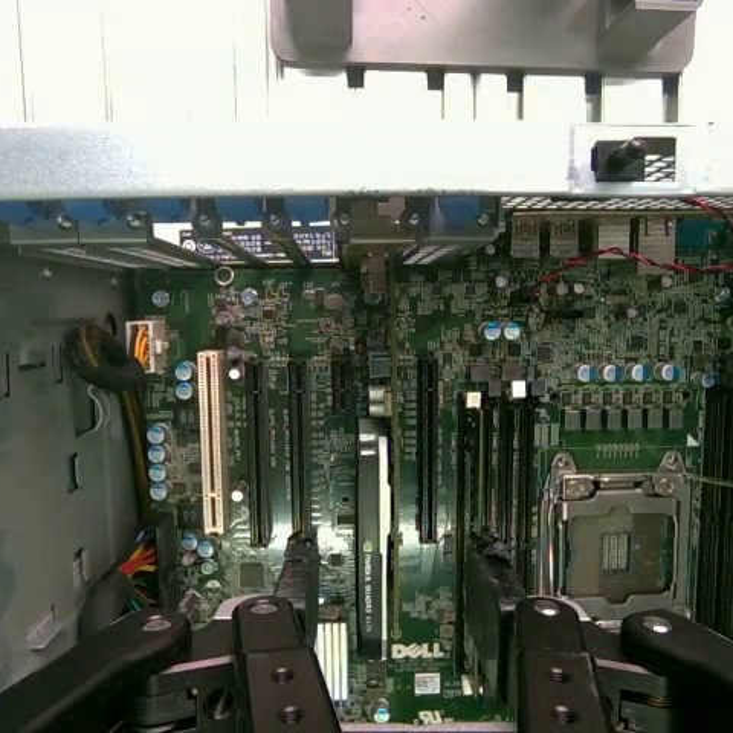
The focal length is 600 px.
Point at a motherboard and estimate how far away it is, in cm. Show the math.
Position in the image: (494, 408)
Opposite edges: (175, 518), (709, 437)
Apparent size = √((709 − 175)² + (518 − 437)²) = 540 px
True size ≈ 26.7 cm
Distance = focal length × true size / apparent size = 600 × 26.7 / 540 = 29.7 cm
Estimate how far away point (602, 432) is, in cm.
29.6
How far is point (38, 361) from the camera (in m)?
0.21
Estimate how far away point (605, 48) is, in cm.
29.2
